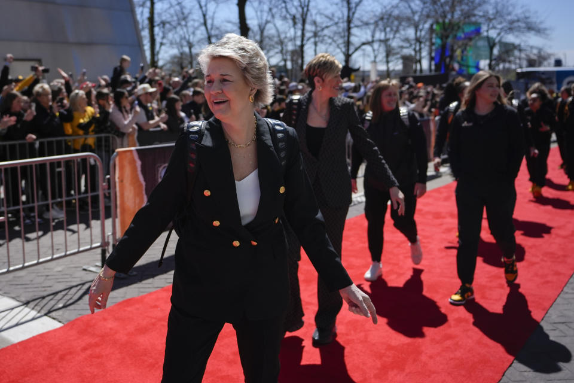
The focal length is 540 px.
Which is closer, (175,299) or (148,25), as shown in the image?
(175,299)

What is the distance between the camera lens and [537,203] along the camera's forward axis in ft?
31.2

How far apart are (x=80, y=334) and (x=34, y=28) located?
1483 centimetres

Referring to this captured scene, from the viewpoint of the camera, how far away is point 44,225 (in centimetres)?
769

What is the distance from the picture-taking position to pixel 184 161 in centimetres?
227

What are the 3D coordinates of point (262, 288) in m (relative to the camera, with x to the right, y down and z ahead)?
(-0.11, 0.42, 2.34)

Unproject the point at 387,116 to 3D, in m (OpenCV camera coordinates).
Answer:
(1.02, -0.76, 5.52)

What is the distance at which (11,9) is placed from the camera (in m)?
15.9

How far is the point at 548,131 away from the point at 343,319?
7.55 metres

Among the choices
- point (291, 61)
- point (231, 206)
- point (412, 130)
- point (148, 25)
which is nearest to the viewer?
point (231, 206)

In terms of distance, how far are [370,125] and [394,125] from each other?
27 cm

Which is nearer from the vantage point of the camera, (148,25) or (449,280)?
(449,280)

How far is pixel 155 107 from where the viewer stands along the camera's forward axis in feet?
36.0

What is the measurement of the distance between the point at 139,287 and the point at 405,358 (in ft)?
9.12

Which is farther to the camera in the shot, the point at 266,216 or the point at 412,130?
the point at 412,130

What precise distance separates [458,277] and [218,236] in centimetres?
387

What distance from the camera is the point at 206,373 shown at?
3719mm

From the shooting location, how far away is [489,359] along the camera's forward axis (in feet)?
12.8

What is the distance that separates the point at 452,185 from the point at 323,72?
7848mm

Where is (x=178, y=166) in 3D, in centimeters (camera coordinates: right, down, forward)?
(-45, -10, 227)

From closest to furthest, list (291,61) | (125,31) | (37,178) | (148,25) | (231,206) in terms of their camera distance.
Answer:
(231,206), (37,178), (125,31), (148,25), (291,61)

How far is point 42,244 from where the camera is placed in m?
6.80

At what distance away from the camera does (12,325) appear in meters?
4.42
